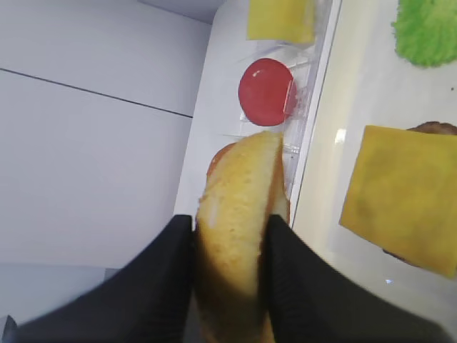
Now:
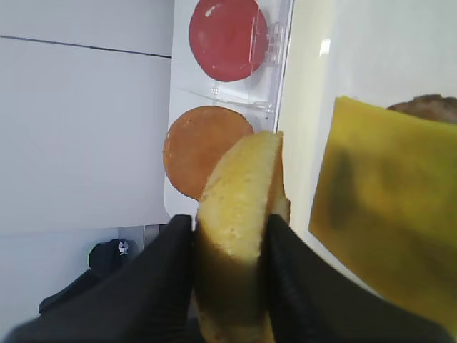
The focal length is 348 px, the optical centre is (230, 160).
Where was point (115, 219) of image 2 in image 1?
[118, 261]
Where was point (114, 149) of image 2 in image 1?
[129, 193]
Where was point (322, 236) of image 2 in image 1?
[352, 226]
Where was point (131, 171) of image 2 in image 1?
[140, 215]
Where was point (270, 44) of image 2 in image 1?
[299, 102]
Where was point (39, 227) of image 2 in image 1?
[45, 261]
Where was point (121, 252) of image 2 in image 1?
hidden
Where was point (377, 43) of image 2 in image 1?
[389, 99]
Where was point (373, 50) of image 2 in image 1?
[386, 103]
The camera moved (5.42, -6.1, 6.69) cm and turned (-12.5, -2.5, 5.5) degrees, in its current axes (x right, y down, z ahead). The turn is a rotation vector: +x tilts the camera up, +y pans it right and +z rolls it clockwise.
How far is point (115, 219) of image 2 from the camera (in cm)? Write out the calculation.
In image 1: (118, 261)
Lens distortion: small
With the camera's turn undone = (118, 261) rotated by (12.5, 2.5, -5.5) degrees = (145, 191)
Disparity in x = 145 - 115 = 30 px
Pixels from centre = 145 - 230 = -85 px
Depth = (focal length * move right - pixels from centre * move ahead) / disparity = (348 * 5.42 - (-85) * 6.69) / 30 = (1886.16 - (-568.65)) / 30 = 2454.81 / 30 = 81.8 cm
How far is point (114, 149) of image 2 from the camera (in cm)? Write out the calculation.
In image 1: (129, 193)
Lens distortion: small
With the camera's turn undone = (129, 193) rotated by (12.5, 2.5, -5.5) degrees = (145, 126)
Disparity in x = 145 - 114 = 31 px
Pixels from centre = 145 - 230 = -85 px
Depth = (focal length * move right - pixels from centre * move ahead) / disparity = (348 * 5.42 - (-85) * 6.69) / 31 = (1886.16 - (-568.65)) / 31 = 2454.81 / 31 = 79.2 cm
